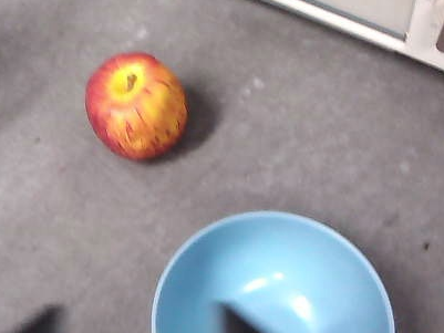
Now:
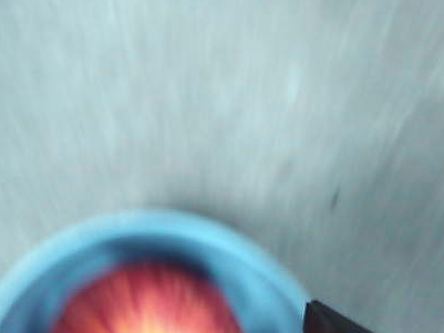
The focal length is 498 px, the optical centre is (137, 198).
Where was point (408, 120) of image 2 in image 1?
out of view
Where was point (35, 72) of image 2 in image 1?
[226, 136]
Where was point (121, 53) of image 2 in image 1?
[284, 131]
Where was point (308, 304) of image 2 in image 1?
on the gripper
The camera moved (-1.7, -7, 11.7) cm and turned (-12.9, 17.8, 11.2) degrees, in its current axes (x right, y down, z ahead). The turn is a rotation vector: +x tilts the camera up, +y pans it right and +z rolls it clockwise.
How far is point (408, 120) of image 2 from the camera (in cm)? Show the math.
Match in image 1: out of view, so can't triangulate
Estimated depth ~ 22.7 cm
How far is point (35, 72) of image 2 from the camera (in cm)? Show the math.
Match in image 1: (226, 136)
Lens distortion: small
Corrected for the turn = (226, 136) rotated by (12.9, -17.8, -11.2) degrees = (45, 15)
Shift in y = 15 - 72 = -57 px
Pixels from centre = 15 - 198 = -183 px
Depth = (focal length * move down - pixels from centre * move ahead) / shift = (498 * (-7) - (-183) * 11.7) / (-57) = (-3486 - (-2141.1)) / (-57) = -1344.9 / (-57) = 23.6 cm
